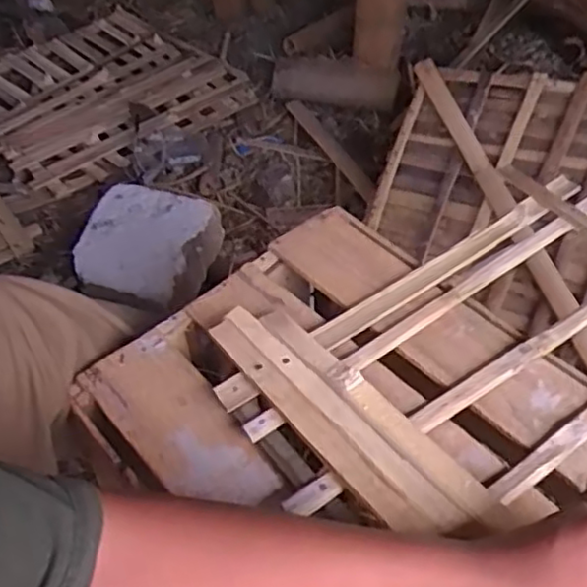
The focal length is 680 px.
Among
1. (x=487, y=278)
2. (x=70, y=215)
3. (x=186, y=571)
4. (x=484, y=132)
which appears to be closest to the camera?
(x=186, y=571)

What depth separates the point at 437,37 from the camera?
1.60 metres

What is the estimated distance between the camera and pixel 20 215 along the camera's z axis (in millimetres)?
1134

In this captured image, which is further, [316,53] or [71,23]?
[71,23]

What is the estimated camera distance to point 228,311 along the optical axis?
0.67m

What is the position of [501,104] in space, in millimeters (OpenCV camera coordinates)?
(320, -290, 1055)

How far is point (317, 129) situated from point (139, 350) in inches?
32.77

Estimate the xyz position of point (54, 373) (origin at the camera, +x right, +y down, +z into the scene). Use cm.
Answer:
(-20.9, 7.0, 59.4)

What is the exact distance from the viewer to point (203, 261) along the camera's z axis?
1.07 m

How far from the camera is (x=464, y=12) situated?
1.60m

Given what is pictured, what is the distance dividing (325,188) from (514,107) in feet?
1.23

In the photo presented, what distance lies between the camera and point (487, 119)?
41.76 inches

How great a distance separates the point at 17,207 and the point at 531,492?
936mm

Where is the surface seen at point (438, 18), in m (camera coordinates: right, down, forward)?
(0.345, -0.654, 1.616)

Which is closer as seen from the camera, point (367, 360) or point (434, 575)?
point (434, 575)

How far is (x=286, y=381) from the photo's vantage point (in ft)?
1.99

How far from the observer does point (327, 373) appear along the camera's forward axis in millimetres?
610

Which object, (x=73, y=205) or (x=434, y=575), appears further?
(x=73, y=205)

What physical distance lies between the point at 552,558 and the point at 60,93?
123.5cm

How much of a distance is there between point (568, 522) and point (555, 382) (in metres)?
0.19

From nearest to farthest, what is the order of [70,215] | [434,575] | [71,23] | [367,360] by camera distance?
1. [434,575]
2. [367,360]
3. [70,215]
4. [71,23]

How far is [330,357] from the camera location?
626 millimetres

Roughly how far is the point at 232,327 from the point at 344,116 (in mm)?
844
